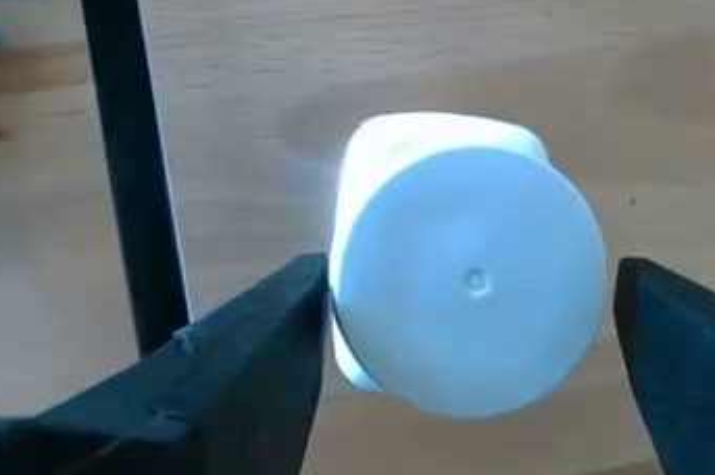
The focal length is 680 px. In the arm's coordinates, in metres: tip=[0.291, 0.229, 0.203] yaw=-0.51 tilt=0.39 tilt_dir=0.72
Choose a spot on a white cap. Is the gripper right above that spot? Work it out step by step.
White cap: at (467, 242)
Where the gripper would land: (485, 290)
Offset right in the picture: about -0.005 m
Offset up in the picture: about 0.010 m
Picture right, in the arm's axes = (cos(yaw), sin(yaw)) = (cos(-0.51), sin(-0.51)) = (0.873, -0.488)
Picture up, in the arm's axes = (-sin(yaw), cos(yaw)) = (0.488, 0.873)
Move = offset right * picture right + offset up * picture up = -0.005 * (0.873, -0.488) + 0.010 * (0.488, 0.873) = (0.001, 0.011) m
Target = tip + move = (0.291, 0.229) + (0.001, 0.011) = (0.292, 0.240) m
Length of the move = sqrt(0.001^2 + 0.011^2) = 0.011 m
Lined up (within 0.02 m)? 0.011 < 0.02, so yes
